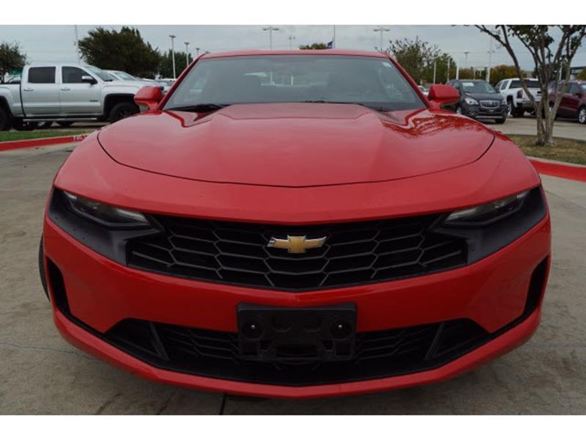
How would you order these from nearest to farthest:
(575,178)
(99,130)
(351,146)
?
(351,146), (99,130), (575,178)

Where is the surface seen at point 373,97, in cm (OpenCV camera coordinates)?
(43, -64, 279)

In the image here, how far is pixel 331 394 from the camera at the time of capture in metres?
1.53

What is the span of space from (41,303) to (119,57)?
149 feet

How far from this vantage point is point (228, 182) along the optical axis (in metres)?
1.59

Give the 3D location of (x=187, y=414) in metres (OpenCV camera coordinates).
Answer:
(-0.36, 0.66, 1.79)

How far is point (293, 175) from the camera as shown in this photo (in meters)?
1.61

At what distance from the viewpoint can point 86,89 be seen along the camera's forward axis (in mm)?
13461

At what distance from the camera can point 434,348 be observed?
1619 millimetres

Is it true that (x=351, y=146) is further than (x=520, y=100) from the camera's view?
No

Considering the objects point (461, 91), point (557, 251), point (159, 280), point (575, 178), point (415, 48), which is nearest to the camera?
point (159, 280)

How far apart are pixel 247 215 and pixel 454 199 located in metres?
0.61

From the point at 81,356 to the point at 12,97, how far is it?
13562mm

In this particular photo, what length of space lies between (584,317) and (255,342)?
181 cm

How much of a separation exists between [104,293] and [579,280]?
2.58 meters

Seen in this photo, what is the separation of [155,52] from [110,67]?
16.9 ft

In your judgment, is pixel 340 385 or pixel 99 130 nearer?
pixel 340 385

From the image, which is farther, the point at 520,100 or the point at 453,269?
the point at 520,100

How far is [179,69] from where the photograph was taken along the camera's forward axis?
79.4 meters

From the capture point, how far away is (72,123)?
56.0ft

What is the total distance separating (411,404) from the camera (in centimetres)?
183

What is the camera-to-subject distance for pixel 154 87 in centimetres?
321

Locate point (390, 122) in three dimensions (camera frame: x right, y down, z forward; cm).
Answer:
(41, -41, 220)
